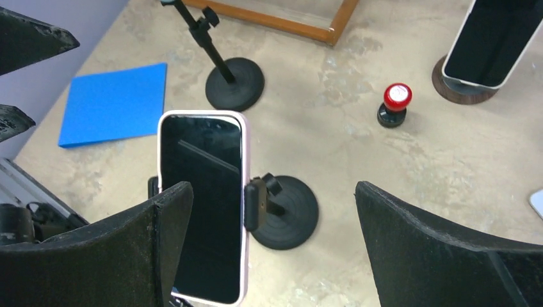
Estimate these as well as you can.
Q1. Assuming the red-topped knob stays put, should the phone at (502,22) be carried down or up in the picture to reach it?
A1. down

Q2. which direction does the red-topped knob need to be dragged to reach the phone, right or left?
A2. right

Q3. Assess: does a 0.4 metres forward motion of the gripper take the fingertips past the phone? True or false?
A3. true

